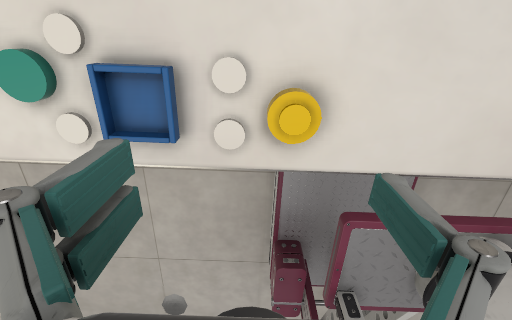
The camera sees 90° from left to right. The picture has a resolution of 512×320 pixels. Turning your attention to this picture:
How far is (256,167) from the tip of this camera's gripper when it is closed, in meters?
0.260

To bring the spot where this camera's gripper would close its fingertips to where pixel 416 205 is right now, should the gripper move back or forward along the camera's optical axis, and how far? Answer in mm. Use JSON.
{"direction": "back", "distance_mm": 30}

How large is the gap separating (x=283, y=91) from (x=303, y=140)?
0.070 m

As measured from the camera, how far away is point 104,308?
1698 millimetres

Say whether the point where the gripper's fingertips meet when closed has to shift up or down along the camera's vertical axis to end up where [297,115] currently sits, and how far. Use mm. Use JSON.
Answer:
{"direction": "up", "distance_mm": 68}

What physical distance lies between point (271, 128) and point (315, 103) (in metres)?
0.064

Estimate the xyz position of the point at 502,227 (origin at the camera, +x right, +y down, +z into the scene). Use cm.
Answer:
(38.2, 10.5, 39.7)

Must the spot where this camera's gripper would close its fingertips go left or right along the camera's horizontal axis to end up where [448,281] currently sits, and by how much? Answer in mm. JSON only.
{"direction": "right", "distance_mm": 54}

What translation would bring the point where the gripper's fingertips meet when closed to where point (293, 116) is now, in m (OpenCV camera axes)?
(0.048, -0.067, 0.191)

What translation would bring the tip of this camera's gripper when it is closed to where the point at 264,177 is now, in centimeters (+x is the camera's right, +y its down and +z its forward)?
(4.2, 7.4, 112.4)

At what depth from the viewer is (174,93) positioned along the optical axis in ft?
1.095

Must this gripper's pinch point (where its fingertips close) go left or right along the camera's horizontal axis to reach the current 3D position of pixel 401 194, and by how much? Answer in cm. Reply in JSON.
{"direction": "right", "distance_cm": 6.3}

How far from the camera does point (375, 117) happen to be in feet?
1.165

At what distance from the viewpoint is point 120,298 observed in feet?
5.423

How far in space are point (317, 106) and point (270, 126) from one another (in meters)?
0.065

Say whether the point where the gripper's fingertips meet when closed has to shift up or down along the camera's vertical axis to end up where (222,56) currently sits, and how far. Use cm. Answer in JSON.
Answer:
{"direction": "up", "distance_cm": 14.3}

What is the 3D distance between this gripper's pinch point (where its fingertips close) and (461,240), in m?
0.085

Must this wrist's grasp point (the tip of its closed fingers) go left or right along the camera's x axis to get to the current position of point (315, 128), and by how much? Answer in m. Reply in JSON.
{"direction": "right", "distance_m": 0.079}

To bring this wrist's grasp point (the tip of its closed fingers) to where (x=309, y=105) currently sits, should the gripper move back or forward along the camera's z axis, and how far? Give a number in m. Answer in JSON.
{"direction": "forward", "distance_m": 0.191}

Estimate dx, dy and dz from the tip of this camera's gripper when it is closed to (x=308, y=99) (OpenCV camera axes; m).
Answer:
(0.066, -0.088, 0.188)
